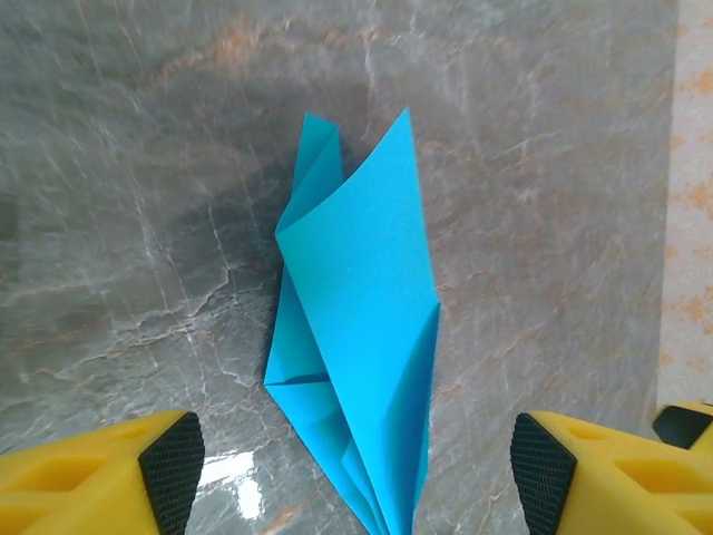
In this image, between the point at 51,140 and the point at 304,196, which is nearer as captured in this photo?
the point at 51,140

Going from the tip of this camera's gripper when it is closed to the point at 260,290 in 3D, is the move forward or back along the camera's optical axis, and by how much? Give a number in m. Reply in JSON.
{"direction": "forward", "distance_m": 0.059}

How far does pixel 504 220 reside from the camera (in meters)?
0.261

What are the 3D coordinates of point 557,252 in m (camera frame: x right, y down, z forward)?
(0.149, -0.012, 0.315)

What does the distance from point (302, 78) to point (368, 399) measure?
0.120 meters

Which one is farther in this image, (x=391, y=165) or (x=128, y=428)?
(x=391, y=165)

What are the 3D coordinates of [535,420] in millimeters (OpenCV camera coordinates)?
(35, 29, 83)

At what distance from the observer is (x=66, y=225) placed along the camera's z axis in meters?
0.113

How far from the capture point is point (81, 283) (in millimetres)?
116

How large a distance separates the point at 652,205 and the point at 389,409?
1.490ft

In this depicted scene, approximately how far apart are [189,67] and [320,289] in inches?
3.09

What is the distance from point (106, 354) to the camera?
121 millimetres

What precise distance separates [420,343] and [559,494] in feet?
0.377

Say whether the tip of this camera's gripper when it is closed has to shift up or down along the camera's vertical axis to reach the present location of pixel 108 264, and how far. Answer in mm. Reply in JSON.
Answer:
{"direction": "up", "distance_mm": 36}

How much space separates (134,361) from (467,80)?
205 millimetres

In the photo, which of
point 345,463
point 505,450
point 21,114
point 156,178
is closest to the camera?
point 21,114

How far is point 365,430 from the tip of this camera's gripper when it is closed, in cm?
7.0

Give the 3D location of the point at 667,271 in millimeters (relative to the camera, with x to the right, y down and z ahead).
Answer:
(416, 4, 570)

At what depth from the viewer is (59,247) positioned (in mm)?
112

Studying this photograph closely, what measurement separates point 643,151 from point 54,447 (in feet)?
1.738

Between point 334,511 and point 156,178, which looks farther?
point 334,511

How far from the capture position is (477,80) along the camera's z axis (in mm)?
236

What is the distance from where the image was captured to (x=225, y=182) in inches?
5.59

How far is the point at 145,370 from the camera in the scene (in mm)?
128

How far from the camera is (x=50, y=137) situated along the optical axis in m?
0.110

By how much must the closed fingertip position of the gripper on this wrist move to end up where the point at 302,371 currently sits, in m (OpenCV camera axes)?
(-0.019, 0.004, 0.071)

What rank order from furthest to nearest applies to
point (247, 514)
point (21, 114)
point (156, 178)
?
point (247, 514) → point (156, 178) → point (21, 114)
